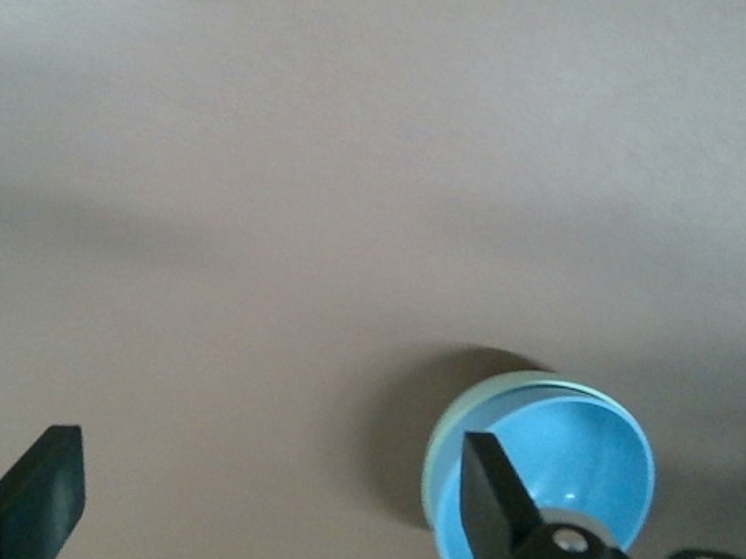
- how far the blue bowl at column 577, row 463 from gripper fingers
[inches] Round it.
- Straight-line range from the fingertips to the blue bowl at column 577, row 463: 12 inches.
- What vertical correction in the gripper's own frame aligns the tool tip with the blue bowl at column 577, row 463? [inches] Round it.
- The gripper's vertical error to the blue bowl at column 577, row 463, expressed in its own frame, is 4 inches down.
